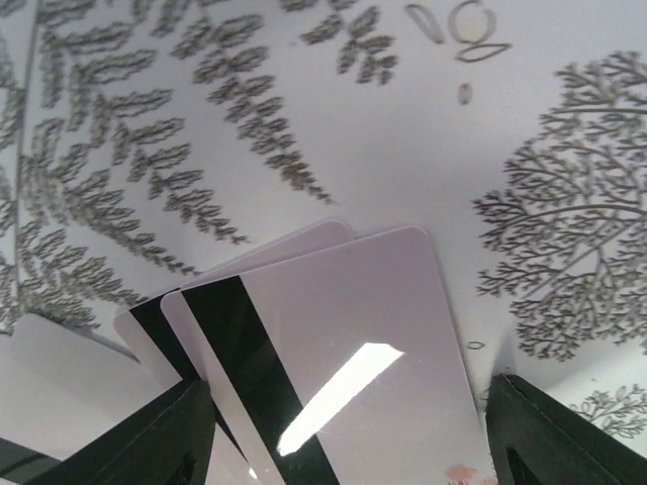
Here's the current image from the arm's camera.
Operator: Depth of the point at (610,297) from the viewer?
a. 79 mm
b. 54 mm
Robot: a
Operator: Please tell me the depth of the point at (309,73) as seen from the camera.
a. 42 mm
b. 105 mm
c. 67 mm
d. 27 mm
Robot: c
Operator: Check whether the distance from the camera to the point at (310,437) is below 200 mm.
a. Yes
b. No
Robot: a
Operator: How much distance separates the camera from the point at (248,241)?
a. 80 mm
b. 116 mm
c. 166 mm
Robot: a
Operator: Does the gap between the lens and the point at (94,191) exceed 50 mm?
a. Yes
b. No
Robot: a
